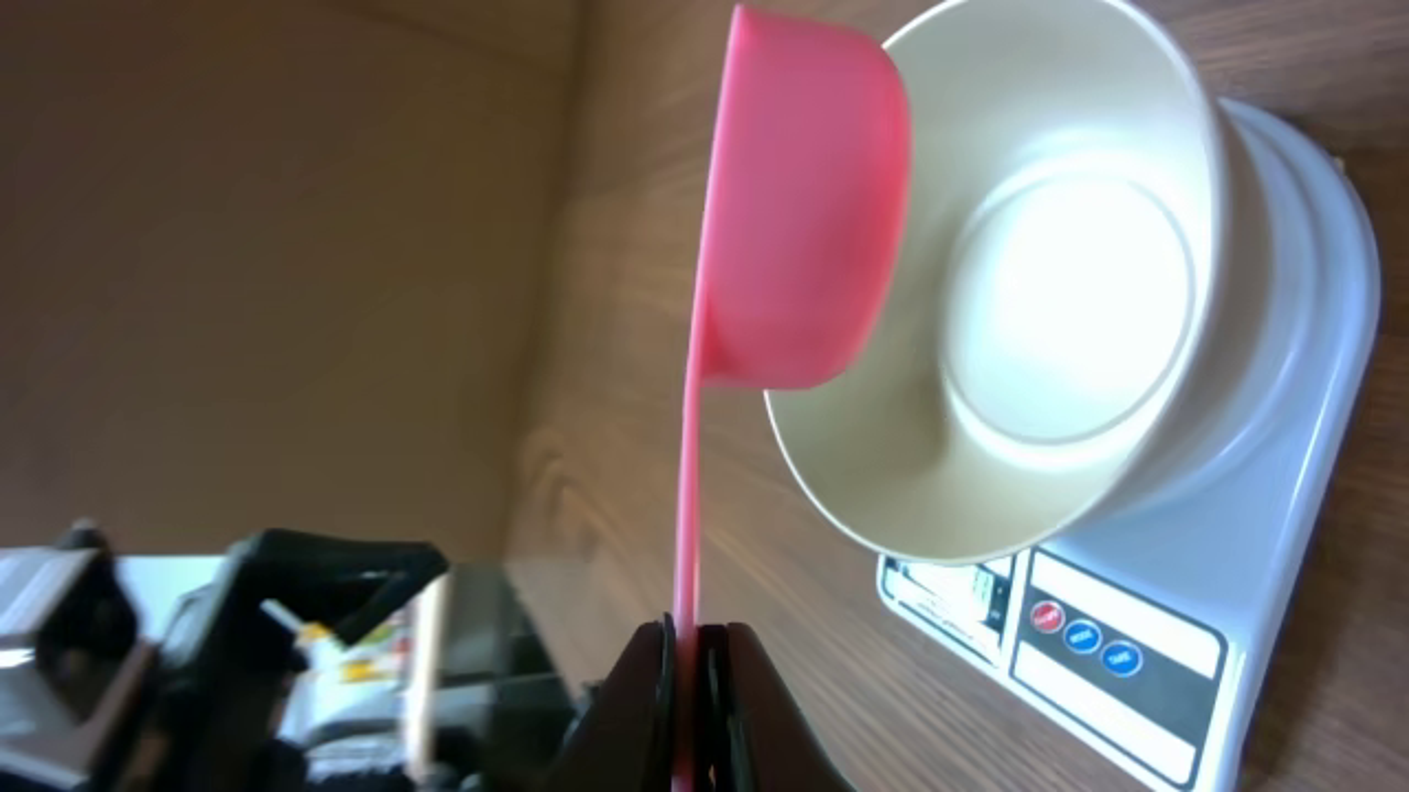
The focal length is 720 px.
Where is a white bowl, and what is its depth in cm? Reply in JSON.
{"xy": [965, 441], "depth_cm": 27.0}
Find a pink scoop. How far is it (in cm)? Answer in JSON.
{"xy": [809, 163], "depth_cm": 10.5}
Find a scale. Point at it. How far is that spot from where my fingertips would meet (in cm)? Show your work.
Where the fingertips would meet: at (695, 657), depth ≈ 9.5 cm
Scale: at (1117, 623), depth ≈ 23.5 cm
Forward = object depth - fingertip depth = 23.5 - 9.5 = 14.0 cm
Right of the fingertips ≈ 13.9 cm
Down from the fingertips ≈ 4.1 cm
Straight-line distance = √(forward² + right² + down²) = √(14.0² + 13.9² + 4.1²) = 20.1 cm
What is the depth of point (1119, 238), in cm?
22.1
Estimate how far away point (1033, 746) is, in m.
0.279
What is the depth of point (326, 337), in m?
0.867
